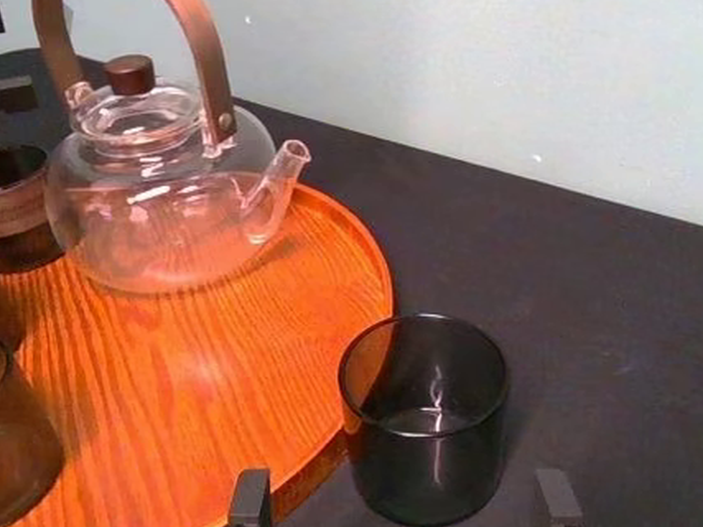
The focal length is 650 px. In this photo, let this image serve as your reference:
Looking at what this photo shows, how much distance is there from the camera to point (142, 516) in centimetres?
27.1

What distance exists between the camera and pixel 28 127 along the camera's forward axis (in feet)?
2.084

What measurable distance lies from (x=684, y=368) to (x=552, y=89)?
8.93 inches

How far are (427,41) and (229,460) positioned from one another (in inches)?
13.97

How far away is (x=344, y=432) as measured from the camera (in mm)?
265

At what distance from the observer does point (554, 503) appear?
0.159m

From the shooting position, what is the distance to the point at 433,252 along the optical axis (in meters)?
0.420

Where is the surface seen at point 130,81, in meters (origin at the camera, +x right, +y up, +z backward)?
(-0.121, 0.100, -0.366)

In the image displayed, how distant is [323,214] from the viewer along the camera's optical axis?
45.6 cm

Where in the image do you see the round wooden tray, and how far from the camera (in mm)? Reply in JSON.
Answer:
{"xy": [185, 382], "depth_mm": 335}

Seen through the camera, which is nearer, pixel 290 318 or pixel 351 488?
pixel 351 488

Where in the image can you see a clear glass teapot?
(162,193)

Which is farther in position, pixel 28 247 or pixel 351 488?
pixel 28 247

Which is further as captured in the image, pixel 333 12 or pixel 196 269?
pixel 333 12

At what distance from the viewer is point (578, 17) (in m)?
0.423

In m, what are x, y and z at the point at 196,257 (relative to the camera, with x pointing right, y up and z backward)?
(-0.087, 0.003, -0.372)

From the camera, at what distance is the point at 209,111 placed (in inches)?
13.81

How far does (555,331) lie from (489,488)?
4.73 inches

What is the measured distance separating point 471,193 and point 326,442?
25.9cm
